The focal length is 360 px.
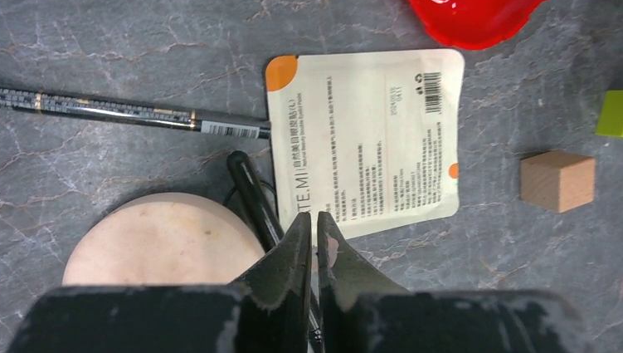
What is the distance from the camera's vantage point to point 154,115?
0.156 m

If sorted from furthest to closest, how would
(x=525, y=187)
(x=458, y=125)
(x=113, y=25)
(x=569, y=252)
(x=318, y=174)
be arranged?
1. (x=569, y=252)
2. (x=525, y=187)
3. (x=458, y=125)
4. (x=318, y=174)
5. (x=113, y=25)

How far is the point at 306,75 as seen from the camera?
0.179 meters

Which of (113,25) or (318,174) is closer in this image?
(113,25)

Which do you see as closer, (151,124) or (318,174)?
(151,124)

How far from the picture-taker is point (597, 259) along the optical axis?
0.287m

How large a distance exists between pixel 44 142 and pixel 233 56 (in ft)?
0.289

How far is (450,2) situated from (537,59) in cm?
8.7

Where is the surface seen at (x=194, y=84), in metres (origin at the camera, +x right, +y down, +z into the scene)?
(-0.053, -0.042, 0.165)

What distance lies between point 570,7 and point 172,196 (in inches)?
10.38

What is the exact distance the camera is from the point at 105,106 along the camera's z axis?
0.149 m

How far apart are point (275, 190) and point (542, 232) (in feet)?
0.674

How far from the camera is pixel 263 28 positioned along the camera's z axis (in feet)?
0.555

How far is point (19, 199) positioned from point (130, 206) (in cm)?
4.9

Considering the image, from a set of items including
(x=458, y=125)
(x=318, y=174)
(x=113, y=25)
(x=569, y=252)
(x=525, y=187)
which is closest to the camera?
(x=113, y=25)

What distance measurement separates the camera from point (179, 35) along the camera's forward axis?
159 millimetres

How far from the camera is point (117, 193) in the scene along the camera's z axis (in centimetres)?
16.4

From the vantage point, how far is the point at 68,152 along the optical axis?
0.508ft

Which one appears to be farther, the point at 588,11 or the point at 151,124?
the point at 588,11

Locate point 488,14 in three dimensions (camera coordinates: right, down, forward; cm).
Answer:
(9.5, -8.7, 18.8)

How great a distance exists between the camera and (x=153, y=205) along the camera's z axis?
0.150 m

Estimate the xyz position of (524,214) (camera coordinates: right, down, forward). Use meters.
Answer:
(0.151, 0.027, 0.249)

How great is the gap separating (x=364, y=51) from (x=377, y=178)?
0.069 metres
